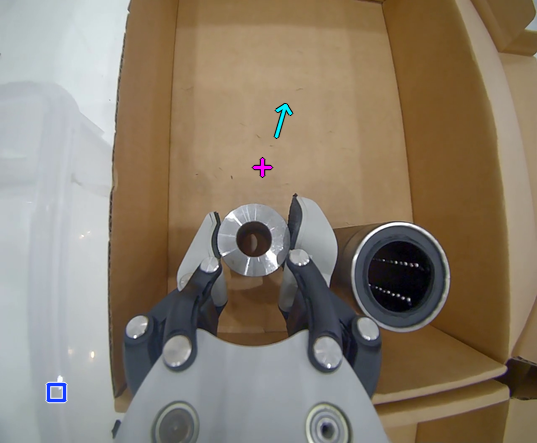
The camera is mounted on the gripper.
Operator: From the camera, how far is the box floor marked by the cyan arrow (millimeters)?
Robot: around 170 millimetres
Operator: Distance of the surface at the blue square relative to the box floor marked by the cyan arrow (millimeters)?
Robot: around 310 millimetres
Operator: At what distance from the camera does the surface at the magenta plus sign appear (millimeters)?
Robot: around 165 millimetres
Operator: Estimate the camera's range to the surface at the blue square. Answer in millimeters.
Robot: around 145 millimetres
